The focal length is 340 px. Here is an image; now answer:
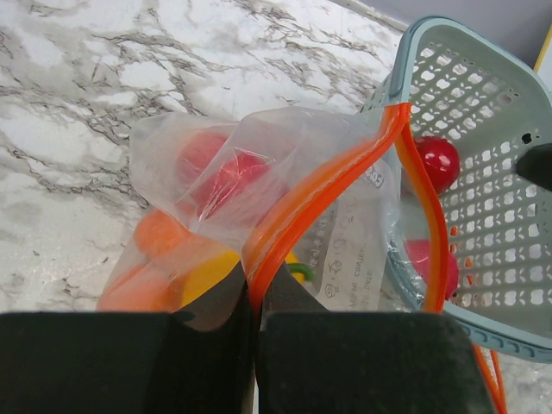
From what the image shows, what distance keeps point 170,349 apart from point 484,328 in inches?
9.59

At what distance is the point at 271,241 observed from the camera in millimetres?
96

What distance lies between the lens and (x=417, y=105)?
1.336 feet

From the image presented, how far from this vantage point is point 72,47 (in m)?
0.36

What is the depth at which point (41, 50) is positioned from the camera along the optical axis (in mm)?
344

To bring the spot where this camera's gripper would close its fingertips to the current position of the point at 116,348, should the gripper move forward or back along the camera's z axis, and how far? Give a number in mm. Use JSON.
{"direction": "back", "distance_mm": 118}

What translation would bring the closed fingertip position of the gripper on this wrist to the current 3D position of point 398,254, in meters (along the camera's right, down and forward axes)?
(0.084, 0.009, 0.068)

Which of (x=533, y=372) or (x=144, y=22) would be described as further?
(x=533, y=372)

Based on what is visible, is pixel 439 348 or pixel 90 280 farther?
pixel 90 280

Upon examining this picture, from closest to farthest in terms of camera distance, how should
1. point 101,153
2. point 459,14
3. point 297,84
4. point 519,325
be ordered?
point 519,325, point 101,153, point 297,84, point 459,14

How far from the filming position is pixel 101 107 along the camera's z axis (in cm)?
34.9

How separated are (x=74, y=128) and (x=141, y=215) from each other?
4.29 inches

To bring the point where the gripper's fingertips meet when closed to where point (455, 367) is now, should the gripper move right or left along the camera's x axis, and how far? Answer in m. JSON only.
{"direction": "right", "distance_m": 0.023}

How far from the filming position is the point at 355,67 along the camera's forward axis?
51.0cm

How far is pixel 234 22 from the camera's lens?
1.473ft

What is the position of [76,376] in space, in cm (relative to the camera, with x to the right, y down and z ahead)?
(-1.8, 1.5, 3.0)

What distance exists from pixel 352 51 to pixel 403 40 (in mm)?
241

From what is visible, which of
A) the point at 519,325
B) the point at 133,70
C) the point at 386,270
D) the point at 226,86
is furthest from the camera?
the point at 226,86

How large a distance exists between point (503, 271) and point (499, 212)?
6.6cm

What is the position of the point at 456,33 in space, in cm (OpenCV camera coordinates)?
(17.3, -17.3, 32.5)

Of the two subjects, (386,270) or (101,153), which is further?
(101,153)

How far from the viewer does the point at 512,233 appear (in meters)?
0.34

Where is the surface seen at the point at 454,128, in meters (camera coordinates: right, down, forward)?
(0.222, -0.105, 0.425)

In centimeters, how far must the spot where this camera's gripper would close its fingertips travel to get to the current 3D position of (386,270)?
10.8

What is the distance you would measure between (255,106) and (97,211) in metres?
0.22

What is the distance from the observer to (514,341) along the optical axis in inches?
8.92

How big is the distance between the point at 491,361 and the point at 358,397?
506mm
